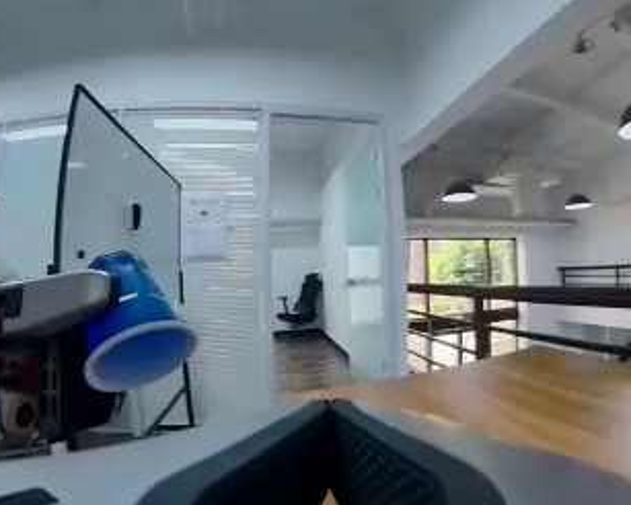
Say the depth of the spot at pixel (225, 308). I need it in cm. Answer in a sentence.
The spot at pixel (225, 308) lies at roughly 212 centimetres from the camera.

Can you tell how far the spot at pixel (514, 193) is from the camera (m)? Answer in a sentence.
From the lens, the spot at pixel (514, 193) is about 4.78 metres away.

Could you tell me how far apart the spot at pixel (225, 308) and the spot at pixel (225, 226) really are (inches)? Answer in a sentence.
The spot at pixel (225, 308) and the spot at pixel (225, 226) are 23 inches apart.

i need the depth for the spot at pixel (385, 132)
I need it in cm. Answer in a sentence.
The distance between the lens and the spot at pixel (385, 132) is 248 centimetres.

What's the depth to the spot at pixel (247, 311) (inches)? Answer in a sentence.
The distance between the lens and the spot at pixel (247, 311) is 85 inches.

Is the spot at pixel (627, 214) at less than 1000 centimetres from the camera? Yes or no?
yes

